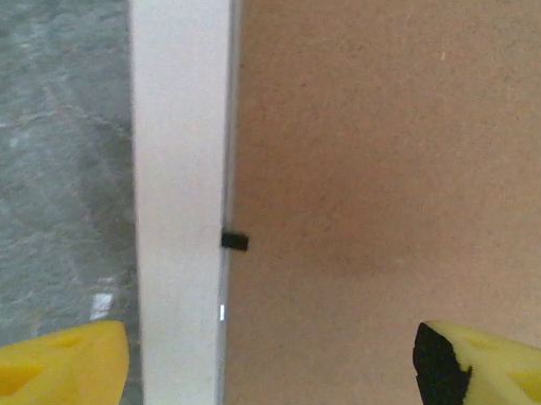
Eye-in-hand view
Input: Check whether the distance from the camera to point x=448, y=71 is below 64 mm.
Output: no
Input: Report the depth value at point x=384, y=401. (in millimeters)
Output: 142
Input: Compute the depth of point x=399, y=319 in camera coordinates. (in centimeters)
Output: 13.2
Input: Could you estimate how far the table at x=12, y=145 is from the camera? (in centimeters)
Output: 10.2
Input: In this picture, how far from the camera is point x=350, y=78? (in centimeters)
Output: 10.7
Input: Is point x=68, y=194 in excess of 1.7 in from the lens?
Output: yes
